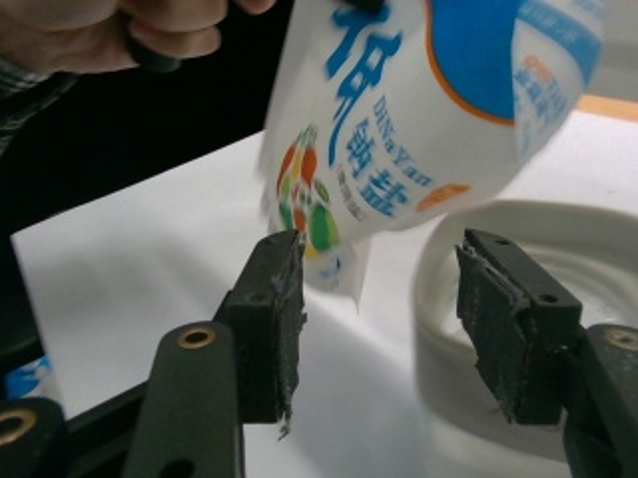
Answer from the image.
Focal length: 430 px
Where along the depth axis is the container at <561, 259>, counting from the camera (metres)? 0.152 metres
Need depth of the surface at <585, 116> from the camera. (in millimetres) 419 millimetres
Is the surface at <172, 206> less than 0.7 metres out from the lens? Yep
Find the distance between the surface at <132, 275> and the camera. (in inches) 13.4 inches
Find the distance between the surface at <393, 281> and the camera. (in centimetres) 28.2 centimetres
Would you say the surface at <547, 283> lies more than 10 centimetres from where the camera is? Nope
